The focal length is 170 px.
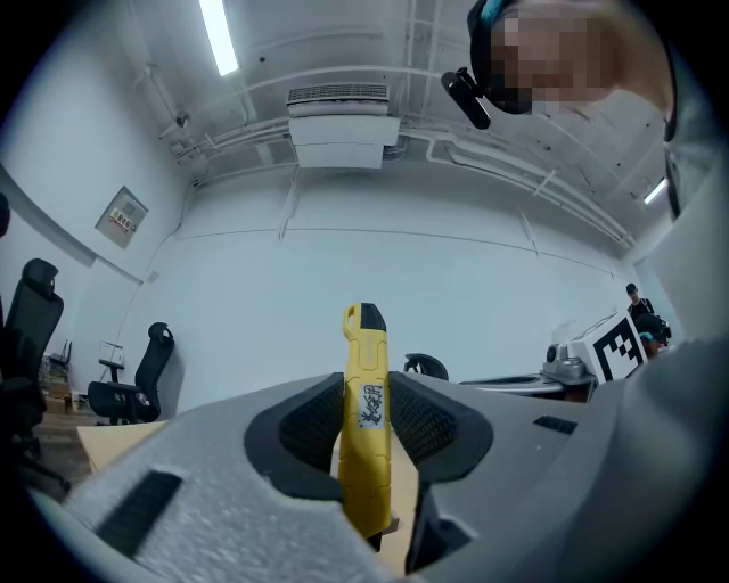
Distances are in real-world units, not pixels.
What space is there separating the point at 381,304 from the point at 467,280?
728mm

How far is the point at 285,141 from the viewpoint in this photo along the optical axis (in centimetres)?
167.0

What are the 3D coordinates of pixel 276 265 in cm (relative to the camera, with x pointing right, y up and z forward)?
(-71.6, 18.5, 132.3)

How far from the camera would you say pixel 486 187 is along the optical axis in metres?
1.73

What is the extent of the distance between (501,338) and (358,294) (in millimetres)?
1131

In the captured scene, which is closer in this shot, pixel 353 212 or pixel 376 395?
pixel 376 395

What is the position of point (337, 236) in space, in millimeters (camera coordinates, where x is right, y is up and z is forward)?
(-218, 446, 1429)

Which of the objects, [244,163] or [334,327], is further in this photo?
[244,163]

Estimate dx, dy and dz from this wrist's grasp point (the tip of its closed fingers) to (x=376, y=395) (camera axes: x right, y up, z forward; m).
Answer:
(0.000, -0.015, -0.011)

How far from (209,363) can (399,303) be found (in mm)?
1540

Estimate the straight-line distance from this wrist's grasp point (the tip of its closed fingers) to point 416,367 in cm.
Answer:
70.9

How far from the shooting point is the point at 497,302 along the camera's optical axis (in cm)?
116.5

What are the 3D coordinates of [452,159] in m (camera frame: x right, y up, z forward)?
(0.836, 1.201, 1.279)

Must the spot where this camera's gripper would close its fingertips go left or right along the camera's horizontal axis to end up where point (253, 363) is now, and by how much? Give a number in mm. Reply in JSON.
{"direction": "left", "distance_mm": 777}

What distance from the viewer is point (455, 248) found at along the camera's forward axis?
4.469 ft

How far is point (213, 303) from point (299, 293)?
2.648ft

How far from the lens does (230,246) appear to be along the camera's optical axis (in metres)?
1.41

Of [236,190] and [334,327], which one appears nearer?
[334,327]

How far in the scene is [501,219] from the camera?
1.52m

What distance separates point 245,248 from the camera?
4.588ft

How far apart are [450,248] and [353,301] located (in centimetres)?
93.6

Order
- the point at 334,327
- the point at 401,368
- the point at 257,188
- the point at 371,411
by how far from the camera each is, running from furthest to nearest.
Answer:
the point at 257,188 → the point at 334,327 → the point at 401,368 → the point at 371,411

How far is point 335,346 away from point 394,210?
51.76 inches

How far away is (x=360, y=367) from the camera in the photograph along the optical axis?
0.11 metres

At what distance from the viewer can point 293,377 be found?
3.311ft

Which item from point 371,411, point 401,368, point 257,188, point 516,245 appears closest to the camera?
point 371,411

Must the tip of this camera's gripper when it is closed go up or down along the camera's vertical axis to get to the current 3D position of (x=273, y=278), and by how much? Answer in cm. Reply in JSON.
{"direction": "up", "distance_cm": 13.2}
